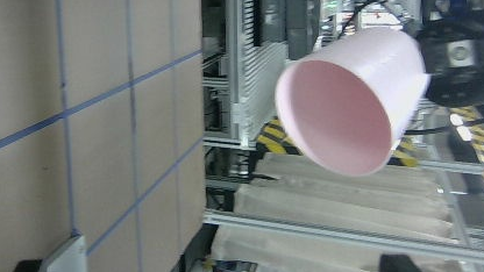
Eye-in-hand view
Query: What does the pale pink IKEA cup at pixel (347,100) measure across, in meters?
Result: Something like 0.110 m.
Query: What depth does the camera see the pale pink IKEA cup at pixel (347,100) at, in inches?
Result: The pale pink IKEA cup at pixel (347,100) sits about 16.7 in away.
